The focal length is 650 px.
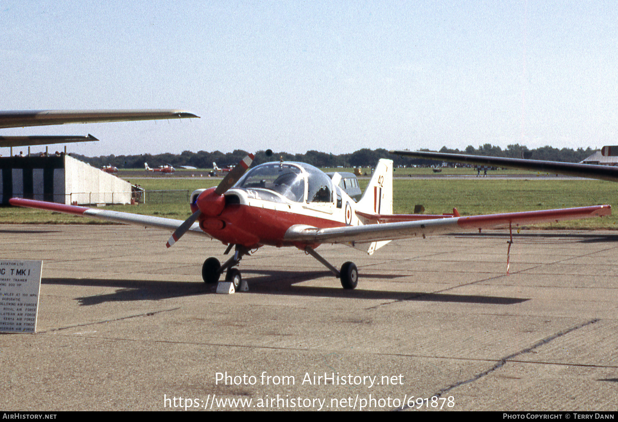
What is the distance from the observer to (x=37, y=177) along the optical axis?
139ft

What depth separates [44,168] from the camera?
42.2 metres

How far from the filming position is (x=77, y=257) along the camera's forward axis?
1706 cm

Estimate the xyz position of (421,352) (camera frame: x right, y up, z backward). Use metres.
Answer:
(1.20, -1.51, -6.93)

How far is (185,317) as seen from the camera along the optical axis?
8.97 metres

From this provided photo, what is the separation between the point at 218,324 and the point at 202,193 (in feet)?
9.42

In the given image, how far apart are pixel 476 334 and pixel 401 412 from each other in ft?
10.2

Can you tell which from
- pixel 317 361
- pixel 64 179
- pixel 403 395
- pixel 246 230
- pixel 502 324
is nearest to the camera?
pixel 403 395

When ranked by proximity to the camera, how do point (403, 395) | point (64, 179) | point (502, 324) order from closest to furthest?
point (403, 395) < point (502, 324) < point (64, 179)

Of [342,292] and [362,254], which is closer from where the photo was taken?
[342,292]

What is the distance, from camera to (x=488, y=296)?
1063 centimetres

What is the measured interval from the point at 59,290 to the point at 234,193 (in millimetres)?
3671

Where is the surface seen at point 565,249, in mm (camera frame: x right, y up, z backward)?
(7241, -1074, -18281)

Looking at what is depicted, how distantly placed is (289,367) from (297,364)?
123 millimetres

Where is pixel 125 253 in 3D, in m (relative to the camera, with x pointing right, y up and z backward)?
(-5.10, -1.19, -18.03)

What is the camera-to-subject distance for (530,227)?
87.6 ft

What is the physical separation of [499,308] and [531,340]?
2.11m

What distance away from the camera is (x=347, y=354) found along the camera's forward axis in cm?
682

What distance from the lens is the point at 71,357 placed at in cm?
670

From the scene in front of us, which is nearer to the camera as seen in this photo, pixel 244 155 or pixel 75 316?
pixel 75 316

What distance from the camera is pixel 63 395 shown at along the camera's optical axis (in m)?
5.36

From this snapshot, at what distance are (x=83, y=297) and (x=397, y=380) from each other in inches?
262

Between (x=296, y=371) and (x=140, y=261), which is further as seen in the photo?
(x=140, y=261)
